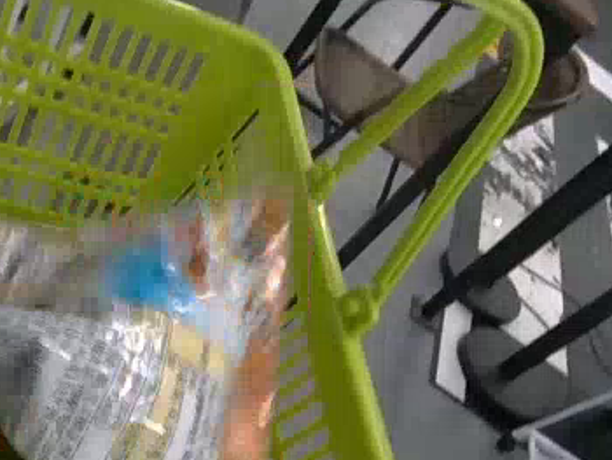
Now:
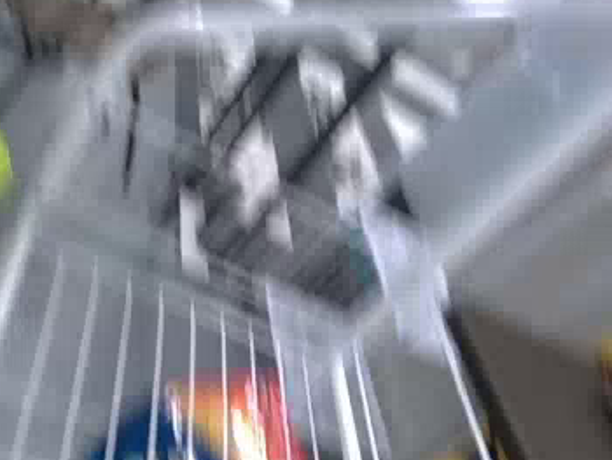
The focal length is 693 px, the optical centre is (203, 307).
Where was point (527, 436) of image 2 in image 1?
out of view
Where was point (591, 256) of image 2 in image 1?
out of view
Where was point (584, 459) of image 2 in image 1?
out of view
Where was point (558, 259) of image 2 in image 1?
out of view
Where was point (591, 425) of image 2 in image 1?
out of view
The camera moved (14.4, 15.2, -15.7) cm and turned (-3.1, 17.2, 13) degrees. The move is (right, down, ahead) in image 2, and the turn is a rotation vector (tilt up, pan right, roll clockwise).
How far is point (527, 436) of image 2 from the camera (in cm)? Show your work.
In image 1: out of view, so can't triangulate
Depth by eye ~ 102.9 cm
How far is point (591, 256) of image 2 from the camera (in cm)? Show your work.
In image 1: out of view, so can't triangulate
Depth by eye ~ 143.7 cm
